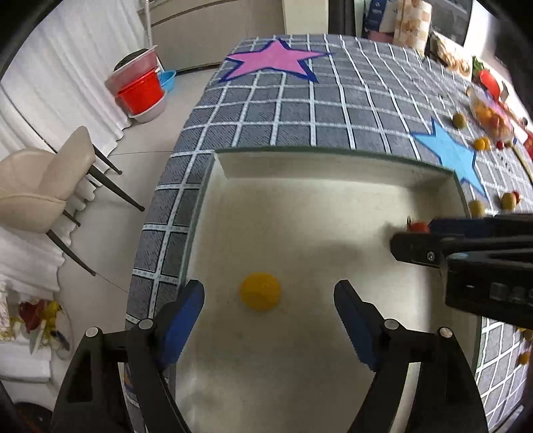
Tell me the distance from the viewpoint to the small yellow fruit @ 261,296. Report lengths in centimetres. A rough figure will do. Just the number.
12
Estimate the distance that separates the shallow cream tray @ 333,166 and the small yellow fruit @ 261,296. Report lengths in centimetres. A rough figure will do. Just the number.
11
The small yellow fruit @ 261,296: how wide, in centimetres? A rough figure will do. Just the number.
3
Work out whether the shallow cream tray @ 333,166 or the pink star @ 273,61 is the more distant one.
pink star
